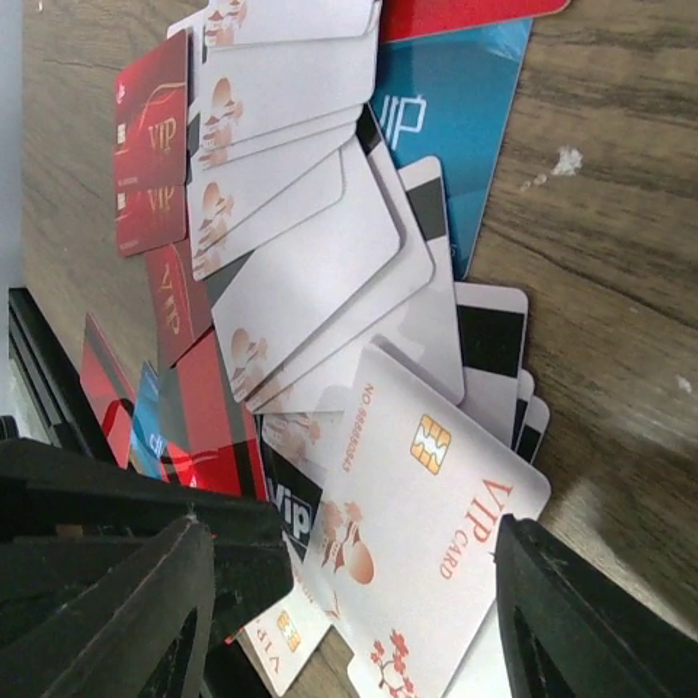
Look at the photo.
If the box drawn around the white VIP card at [413, 461] is expanded until it covers the red VIP card at [151, 87] too, which vertical edge of the box stays where it was, the right or left one?

right

Between the red VIP card at [151, 87] and the white VIP card at [413, 461], which has the smaller pixel column number, counting from the image's left edge: the red VIP card at [151, 87] or the white VIP card at [413, 461]?

the red VIP card

Using the usual image convention with the origin at the top-left corner, which has a smaller row index: the white VIP card at [413, 461] or the red VIP card at [151, 87]?

the red VIP card

